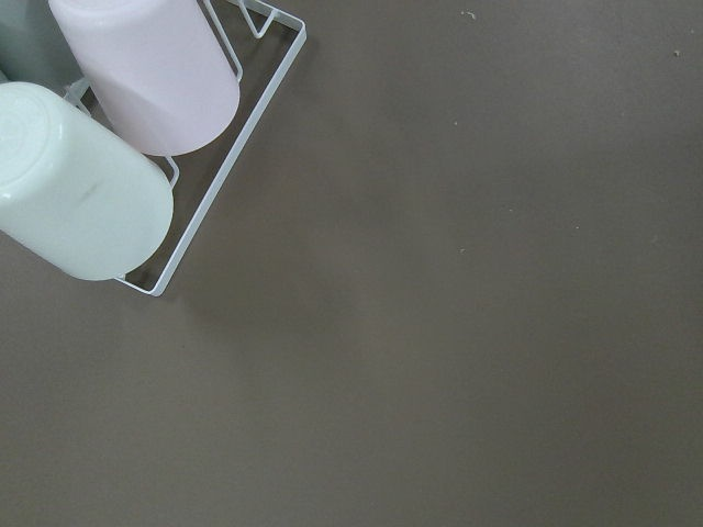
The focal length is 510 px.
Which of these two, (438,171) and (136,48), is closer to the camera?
(136,48)

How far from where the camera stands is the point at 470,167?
1.231ft

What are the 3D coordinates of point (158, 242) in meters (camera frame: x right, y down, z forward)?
(-0.104, -0.013, 0.275)

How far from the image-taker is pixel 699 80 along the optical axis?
15.28 inches

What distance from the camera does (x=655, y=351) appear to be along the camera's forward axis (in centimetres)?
35.0

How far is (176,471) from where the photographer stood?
336 mm

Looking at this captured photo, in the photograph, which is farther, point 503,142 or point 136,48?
point 503,142

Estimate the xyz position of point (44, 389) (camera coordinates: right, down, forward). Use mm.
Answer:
(-209, 83, 346)

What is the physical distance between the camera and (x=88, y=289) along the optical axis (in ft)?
1.176

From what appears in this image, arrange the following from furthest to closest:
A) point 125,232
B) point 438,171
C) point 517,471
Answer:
point 438,171, point 517,471, point 125,232

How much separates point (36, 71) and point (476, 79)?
29.2 cm

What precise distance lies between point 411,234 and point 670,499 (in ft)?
0.801

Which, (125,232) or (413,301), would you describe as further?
(413,301)

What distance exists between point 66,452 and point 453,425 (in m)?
0.258

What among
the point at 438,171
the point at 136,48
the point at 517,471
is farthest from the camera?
the point at 438,171

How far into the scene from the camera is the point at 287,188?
37.3cm

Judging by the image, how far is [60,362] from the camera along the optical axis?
34.9 cm

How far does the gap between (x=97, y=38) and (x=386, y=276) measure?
0.724ft

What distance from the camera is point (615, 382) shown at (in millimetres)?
346

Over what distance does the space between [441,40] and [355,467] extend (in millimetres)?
320

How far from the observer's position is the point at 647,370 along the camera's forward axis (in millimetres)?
348

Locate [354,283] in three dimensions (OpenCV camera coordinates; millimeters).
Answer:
(2, 12, 359)

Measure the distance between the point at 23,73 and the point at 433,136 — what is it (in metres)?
0.262
